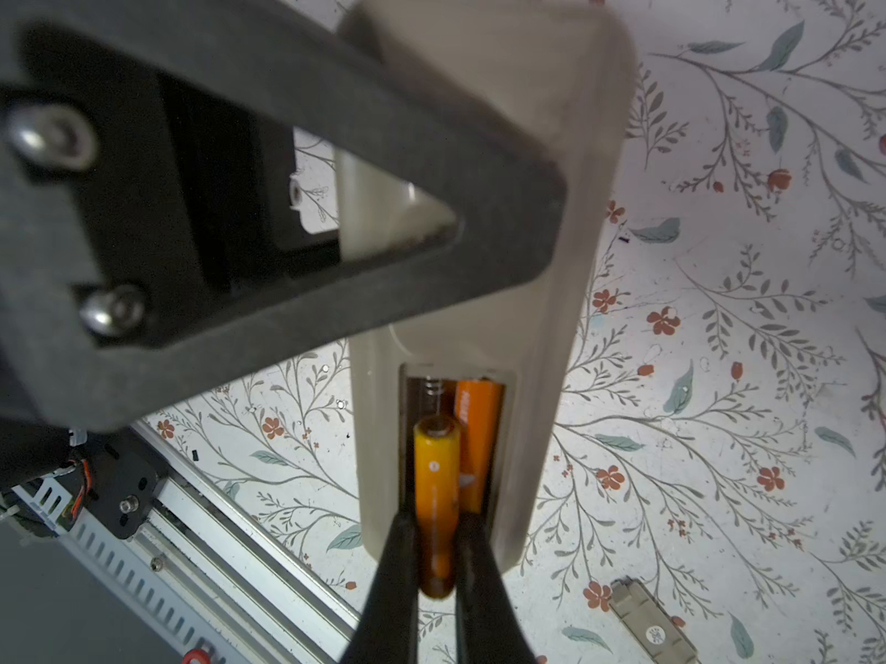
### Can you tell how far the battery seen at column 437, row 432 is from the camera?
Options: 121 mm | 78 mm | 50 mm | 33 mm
78 mm

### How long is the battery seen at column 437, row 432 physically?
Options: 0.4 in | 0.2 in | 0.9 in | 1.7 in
1.7 in

